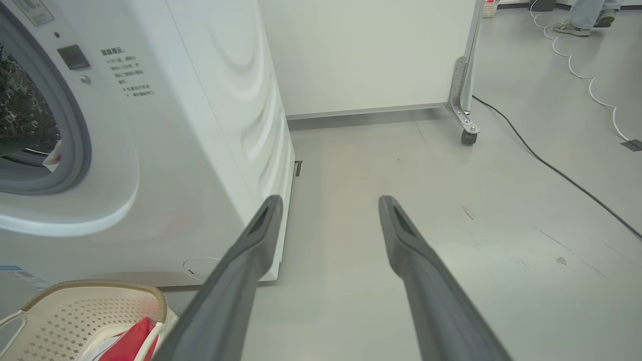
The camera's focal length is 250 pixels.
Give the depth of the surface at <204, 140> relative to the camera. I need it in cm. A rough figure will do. 26cm.
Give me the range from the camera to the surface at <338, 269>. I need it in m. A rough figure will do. 0.51m.
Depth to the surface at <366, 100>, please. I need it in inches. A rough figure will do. 33in.
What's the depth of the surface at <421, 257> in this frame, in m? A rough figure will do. 0.07m.
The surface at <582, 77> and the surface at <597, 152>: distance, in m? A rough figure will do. 0.62m.
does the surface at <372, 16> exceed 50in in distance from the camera Nope.
